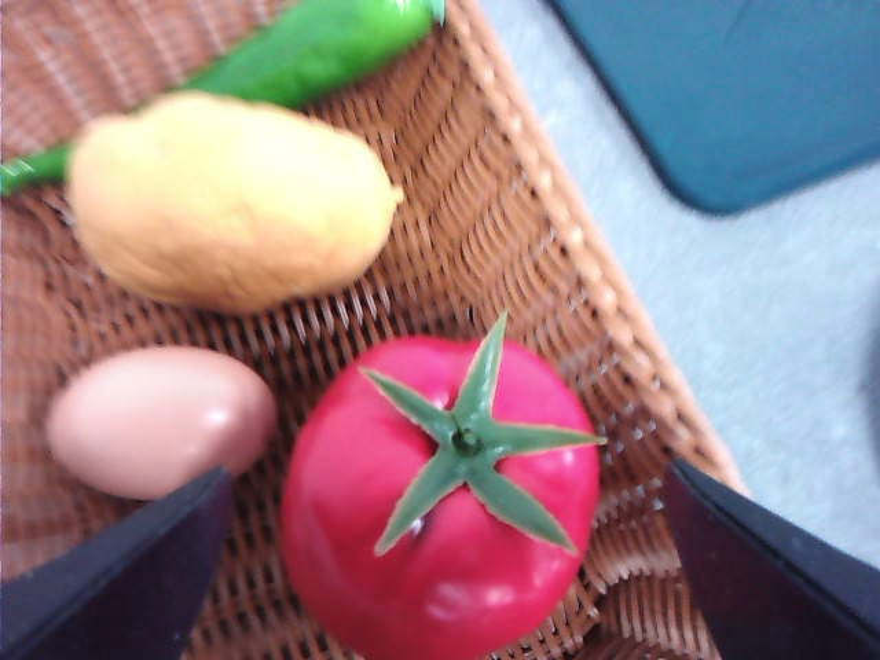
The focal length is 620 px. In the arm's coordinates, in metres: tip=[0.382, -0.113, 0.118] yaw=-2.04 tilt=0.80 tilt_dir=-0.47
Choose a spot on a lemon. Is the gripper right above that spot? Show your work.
Lemon: at (226, 206)
Where the gripper would land: (455, 493)
Gap right in the picture ≈ -0.063 m
Gap up in the picture ≈ 0.080 m
Picture right, in the arm's axes = (cos(yaw), sin(yaw)) = (cos(-2.04), sin(-2.04)) = (-0.452, -0.892)
Picture up, in the arm's axes = (-sin(yaw), cos(yaw)) = (0.892, -0.452)
Move = gap right × picture right + gap up × picture up = -0.063 × (-0.452, -0.892) + 0.080 × (0.892, -0.452) = (0.100, 0.020) m
New position = tip + move = (0.382, -0.113) + (0.100, 0.020) = (0.482, -0.093) m
Length of the move = √(0.100² + 0.020²) = 0.102 m
Lined up (within 0.02 m)? 0.102 ≥ 0.02, so no
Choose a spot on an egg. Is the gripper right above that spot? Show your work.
Egg: at (157, 420)
Where the gripper would land: (455, 493)
Gap right in the picture ≈ -0.080 m
Gap up in the picture ≈ 0.025 m
Picture right, in the arm's axes = (cos(yaw), sin(yaw)) = (cos(-2.04), sin(-2.04)) = (-0.452, -0.892)
Picture up, in the arm's axes = (-sin(yaw), cos(yaw)) = (0.892, -0.452)
Move = gap right × picture right + gap up × picture up = -0.080 × (-0.452, -0.892) + 0.025 × (0.892, -0.452) = (0.058, 0.060) m
New position = tip + move = (0.382, -0.113) + (0.058, 0.060) = (0.440, -0.053) m
Length of the move = √(0.058² + 0.060²) = 0.083 m
Lined up (within 0.02 m)? 0.083 ≥ 0.02, so no
